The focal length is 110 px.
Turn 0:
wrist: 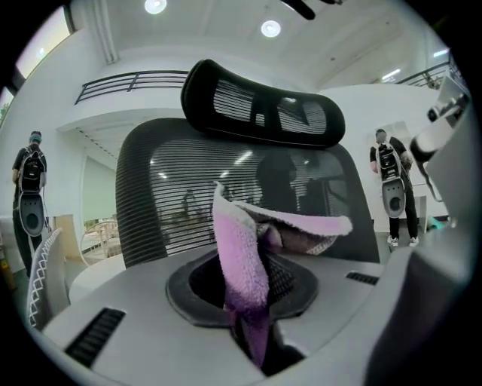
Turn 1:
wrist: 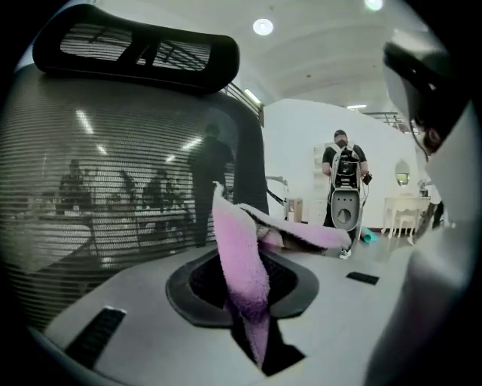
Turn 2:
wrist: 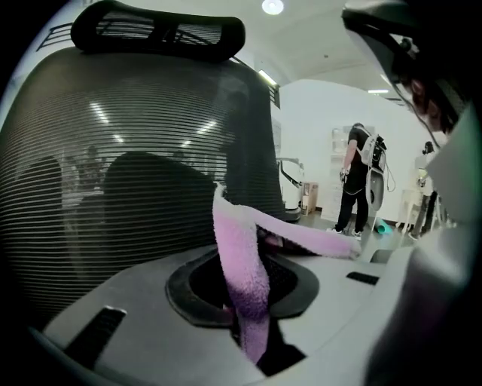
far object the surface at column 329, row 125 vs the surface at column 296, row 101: The surface at column 296, row 101.
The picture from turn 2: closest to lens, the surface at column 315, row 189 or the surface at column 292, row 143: The surface at column 315, row 189.
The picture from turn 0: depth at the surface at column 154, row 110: 1.2 meters.
